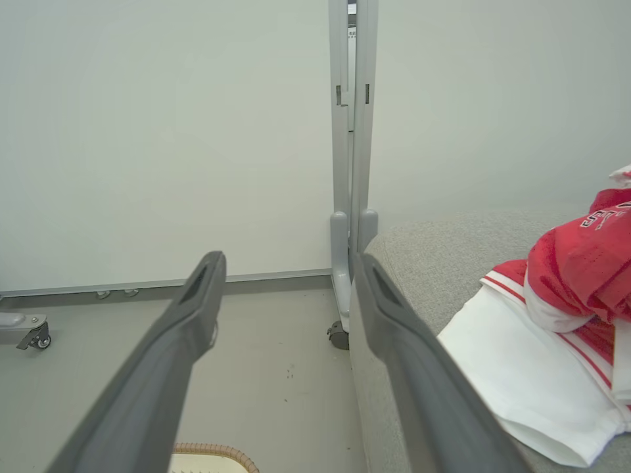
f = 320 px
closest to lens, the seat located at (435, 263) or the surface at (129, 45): seat located at (435, 263)
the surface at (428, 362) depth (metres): 0.07
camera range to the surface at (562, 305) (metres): 0.25
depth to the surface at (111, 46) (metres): 0.59
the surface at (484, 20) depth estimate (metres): 0.63
